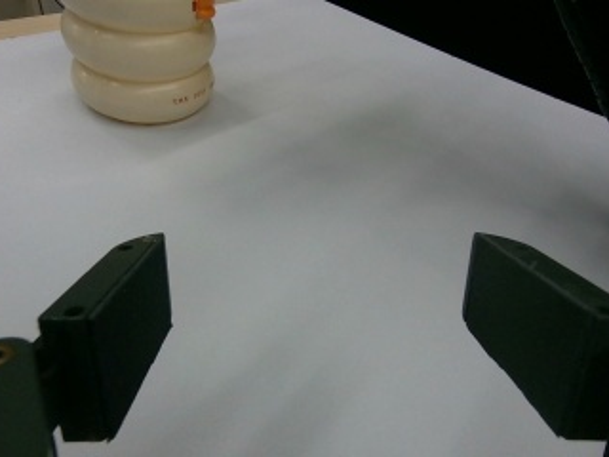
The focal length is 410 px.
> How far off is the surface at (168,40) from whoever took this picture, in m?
About 0.258 m from the camera.
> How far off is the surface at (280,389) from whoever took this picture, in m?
About 0.176 m from the camera.
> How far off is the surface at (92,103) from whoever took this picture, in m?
About 0.286 m from the camera.
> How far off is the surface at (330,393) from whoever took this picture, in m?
About 0.180 m from the camera.
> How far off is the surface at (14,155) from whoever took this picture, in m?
About 0.249 m from the camera.
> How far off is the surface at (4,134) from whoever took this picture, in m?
About 0.261 m from the camera.
